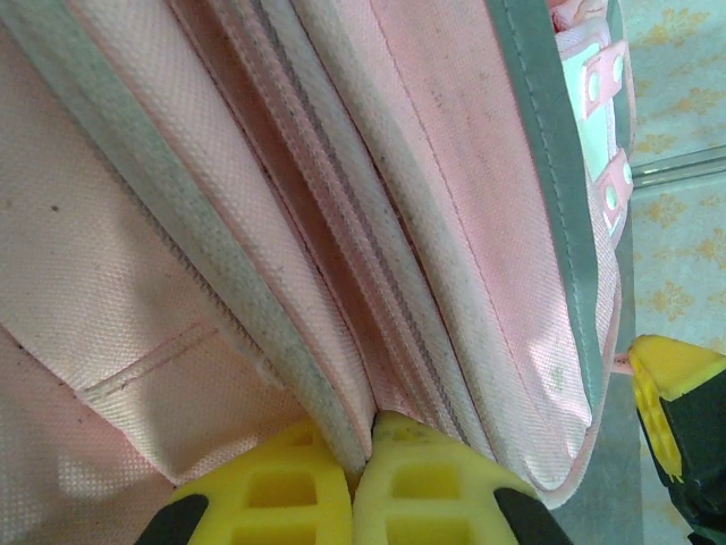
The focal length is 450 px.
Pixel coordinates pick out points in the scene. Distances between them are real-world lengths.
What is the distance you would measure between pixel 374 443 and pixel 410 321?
2.2cm

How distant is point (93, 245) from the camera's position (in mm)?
73

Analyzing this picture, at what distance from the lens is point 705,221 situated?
0.642 meters

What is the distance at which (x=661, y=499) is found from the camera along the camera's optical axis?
1.922 ft

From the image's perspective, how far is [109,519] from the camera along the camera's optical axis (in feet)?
0.267

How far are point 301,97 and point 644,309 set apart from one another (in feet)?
2.465

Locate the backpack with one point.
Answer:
(455,228)

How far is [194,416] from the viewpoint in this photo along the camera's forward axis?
0.281 ft

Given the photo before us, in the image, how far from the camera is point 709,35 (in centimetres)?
45.6

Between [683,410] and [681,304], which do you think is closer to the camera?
[683,410]

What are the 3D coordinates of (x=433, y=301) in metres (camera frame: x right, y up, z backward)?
(0.014, -0.005, -0.082)

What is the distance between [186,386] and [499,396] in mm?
62

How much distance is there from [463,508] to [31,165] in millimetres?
81

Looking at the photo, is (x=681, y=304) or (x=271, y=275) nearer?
(x=271, y=275)

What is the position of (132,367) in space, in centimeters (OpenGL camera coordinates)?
(-4.1, -1.7, -8.0)

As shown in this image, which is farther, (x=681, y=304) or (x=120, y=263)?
(x=681, y=304)

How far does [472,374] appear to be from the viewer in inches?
3.41

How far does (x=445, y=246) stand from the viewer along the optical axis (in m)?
0.079
